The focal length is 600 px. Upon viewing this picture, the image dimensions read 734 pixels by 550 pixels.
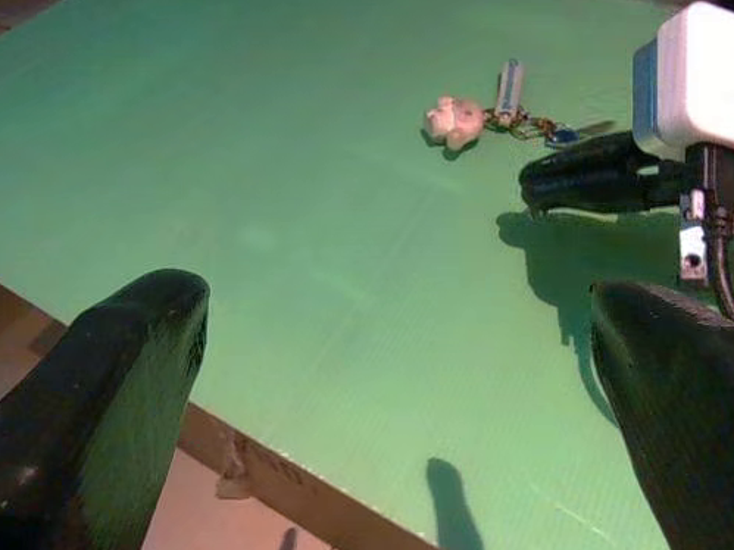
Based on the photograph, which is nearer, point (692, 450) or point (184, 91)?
point (692, 450)

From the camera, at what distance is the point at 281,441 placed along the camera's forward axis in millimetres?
259

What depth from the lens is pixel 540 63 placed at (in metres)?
0.42

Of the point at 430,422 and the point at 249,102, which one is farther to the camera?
the point at 249,102

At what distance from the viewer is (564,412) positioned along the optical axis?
0.864ft

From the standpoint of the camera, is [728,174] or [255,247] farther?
[255,247]

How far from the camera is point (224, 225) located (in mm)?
340

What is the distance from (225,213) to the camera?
1.136 ft

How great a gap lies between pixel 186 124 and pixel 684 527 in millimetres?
390

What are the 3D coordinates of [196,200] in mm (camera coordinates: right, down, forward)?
(-103, -45, 355)

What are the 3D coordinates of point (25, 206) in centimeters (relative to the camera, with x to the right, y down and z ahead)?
(-21.1, -4.2, 35.8)

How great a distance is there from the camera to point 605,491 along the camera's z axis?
0.796 feet

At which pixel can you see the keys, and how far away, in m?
[500, 119], 0.374 m

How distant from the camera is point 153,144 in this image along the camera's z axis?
39.0 centimetres

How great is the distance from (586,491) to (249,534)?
58.6 centimetres

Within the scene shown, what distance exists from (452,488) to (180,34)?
0.42m

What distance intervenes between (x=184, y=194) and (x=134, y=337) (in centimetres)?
30.5

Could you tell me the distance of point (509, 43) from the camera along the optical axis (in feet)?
1.44
